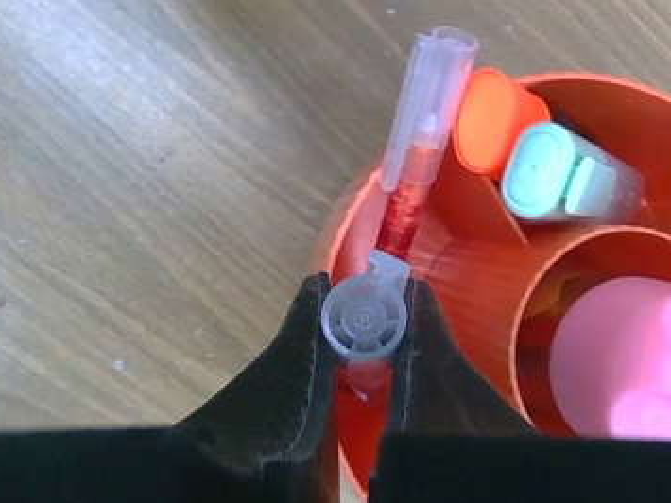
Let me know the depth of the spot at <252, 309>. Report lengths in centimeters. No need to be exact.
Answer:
29 centimeters
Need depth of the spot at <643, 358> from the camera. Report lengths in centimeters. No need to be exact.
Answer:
14 centimeters
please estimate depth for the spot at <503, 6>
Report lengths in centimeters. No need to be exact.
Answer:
29 centimeters
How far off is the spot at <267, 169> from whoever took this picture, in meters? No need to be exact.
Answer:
0.28 meters
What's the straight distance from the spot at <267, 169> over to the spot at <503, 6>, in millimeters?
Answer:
117 millimeters
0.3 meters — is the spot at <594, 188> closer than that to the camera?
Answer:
yes
